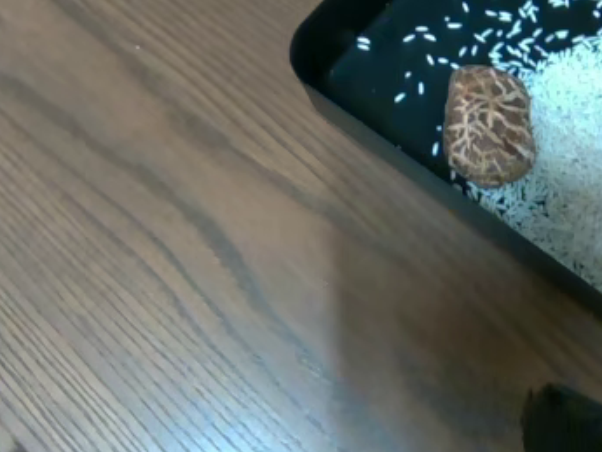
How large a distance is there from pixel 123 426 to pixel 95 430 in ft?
0.048

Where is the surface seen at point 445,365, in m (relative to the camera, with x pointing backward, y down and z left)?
(-0.269, 0.064, -0.066)

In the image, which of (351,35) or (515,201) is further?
(351,35)

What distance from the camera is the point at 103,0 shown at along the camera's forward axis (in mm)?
350

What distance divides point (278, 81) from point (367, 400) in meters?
0.177

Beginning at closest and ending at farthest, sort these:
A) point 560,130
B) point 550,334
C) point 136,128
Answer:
1. point 550,334
2. point 560,130
3. point 136,128

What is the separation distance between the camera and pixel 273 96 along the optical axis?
0.317 meters

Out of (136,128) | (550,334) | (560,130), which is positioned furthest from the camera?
(136,128)

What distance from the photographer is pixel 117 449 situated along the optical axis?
0.271 metres

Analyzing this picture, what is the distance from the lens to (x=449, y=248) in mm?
284

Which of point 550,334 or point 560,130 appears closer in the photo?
point 550,334

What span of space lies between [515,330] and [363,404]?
7.8 cm

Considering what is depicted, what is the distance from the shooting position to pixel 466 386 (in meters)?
0.265

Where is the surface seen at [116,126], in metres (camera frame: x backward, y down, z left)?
(-0.323, -0.058, 0.108)

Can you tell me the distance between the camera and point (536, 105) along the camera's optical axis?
0.297 m

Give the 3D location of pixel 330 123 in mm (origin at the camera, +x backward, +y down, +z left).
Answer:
(-309, -56, -15)

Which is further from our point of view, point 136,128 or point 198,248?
point 136,128

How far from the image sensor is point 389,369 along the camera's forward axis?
271mm

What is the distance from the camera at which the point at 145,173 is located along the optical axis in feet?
1.023

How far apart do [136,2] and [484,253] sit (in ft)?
0.833

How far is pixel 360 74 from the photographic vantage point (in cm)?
31.4

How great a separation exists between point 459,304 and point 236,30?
19.9cm

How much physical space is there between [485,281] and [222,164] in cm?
14.7
